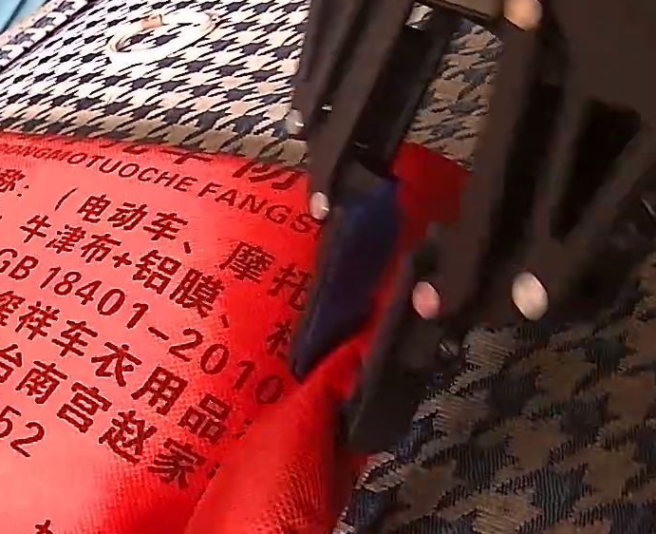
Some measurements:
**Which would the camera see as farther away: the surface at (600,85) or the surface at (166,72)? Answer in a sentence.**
From the camera's viewpoint, the farther of the surface at (600,85) and the surface at (166,72) is the surface at (166,72).

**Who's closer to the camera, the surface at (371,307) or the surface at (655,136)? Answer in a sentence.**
Of the surface at (371,307) and the surface at (655,136), the one in front from the camera's view is the surface at (655,136).

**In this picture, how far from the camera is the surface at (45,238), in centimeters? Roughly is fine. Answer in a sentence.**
The depth at the surface at (45,238) is 26cm.

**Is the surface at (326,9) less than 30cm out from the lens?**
Yes

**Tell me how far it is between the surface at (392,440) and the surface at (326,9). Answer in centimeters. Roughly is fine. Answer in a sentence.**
From the surface at (392,440) to the surface at (326,9) it is 12cm.

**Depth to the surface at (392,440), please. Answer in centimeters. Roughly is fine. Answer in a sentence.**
The surface at (392,440) appears at a camera distance of 18cm.

